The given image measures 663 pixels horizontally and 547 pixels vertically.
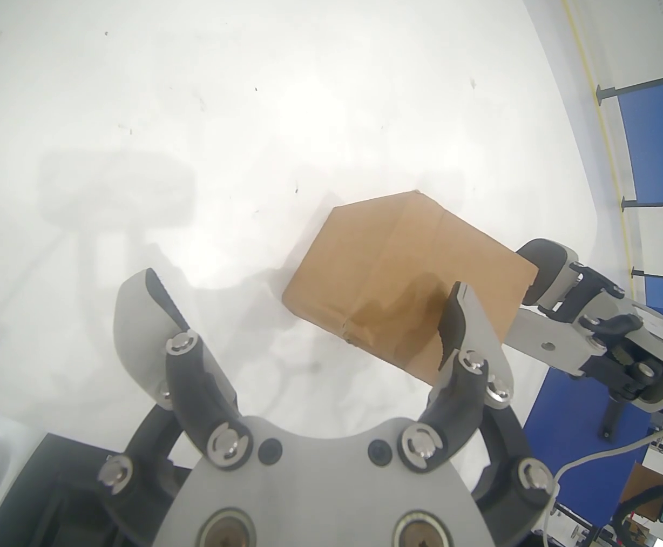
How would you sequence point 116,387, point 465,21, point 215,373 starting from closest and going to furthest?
point 215,373 < point 116,387 < point 465,21

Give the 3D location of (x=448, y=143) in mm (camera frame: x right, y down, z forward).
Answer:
(115, -126, 250)

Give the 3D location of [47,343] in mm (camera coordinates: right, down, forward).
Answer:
(-143, 35, 118)

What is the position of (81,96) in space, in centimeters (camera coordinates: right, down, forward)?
(-12.2, -8.6, 11.2)

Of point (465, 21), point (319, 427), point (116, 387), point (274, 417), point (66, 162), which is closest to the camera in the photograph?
point (66, 162)

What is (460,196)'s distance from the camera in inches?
10.56

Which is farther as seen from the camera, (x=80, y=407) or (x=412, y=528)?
(x=80, y=407)

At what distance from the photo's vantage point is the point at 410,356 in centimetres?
12.1

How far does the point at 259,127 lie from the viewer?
159 millimetres

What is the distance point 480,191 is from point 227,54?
10.62 inches

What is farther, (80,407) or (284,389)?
(284,389)

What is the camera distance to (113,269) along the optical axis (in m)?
0.129

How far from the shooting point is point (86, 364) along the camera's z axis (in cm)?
12.7

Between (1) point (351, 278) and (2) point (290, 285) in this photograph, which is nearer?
(1) point (351, 278)

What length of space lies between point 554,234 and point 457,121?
29.1cm

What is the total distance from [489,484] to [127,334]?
11.3cm

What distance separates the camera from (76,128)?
0.113 m

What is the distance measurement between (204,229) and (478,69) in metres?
0.316

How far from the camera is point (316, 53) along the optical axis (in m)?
0.171

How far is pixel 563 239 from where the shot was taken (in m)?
0.425

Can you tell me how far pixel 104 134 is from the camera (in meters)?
0.120

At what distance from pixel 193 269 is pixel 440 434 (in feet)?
0.476

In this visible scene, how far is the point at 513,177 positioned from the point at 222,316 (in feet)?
1.203
